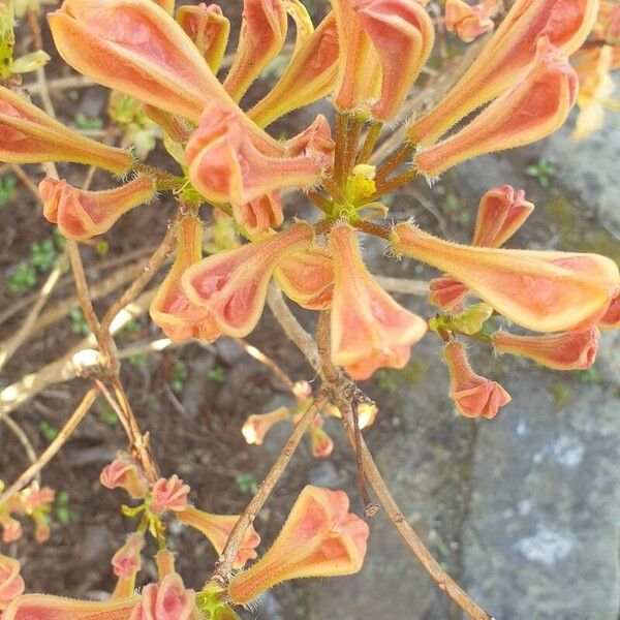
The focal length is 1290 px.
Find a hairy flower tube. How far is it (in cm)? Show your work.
Pixel: (510, 116)
Endpoints: (424, 174), (575, 72)
Size in pixels = sqrt((575 - 424)**2 + (174 - 72)**2) = 182 px
True size ~ 3.2 cm
Depth = focal length * true size / size in pixels = 1290 * 3.2 / 182 = 22.7 cm
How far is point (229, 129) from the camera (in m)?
0.210
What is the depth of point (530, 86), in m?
0.222
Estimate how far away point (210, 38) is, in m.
0.282
